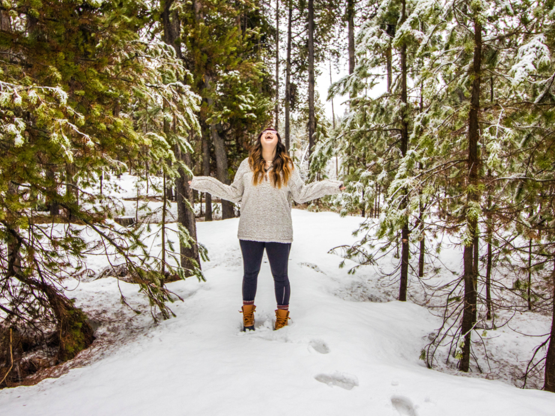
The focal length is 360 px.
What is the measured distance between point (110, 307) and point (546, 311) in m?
8.90

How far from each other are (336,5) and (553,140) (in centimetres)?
1274

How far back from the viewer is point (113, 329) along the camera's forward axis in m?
5.35

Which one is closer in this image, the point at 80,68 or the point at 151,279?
the point at 80,68

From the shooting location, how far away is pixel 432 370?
435 centimetres

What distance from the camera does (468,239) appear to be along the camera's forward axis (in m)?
4.06

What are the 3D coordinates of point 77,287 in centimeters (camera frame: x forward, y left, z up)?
(688, 385, -153)

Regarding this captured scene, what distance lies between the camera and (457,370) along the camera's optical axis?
208 inches

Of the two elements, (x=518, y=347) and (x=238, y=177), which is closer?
(x=238, y=177)

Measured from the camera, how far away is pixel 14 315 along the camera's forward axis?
173 inches

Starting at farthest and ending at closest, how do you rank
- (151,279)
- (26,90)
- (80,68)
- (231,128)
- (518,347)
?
(231,128) > (518,347) > (151,279) > (80,68) > (26,90)

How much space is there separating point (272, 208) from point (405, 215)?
192 centimetres

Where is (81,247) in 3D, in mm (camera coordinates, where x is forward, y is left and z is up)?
(4579, 2519, -499)

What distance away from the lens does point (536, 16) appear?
13.8 ft

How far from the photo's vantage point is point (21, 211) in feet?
12.8

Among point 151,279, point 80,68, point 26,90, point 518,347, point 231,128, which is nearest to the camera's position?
point 26,90

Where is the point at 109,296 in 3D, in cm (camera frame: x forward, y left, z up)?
(644, 302, -159)

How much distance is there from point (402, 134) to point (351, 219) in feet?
22.0

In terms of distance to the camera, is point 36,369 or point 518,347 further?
point 518,347

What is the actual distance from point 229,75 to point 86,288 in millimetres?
5733

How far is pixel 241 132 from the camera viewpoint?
14.7 meters

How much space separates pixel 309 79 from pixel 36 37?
1218 centimetres

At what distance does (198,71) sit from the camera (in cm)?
851
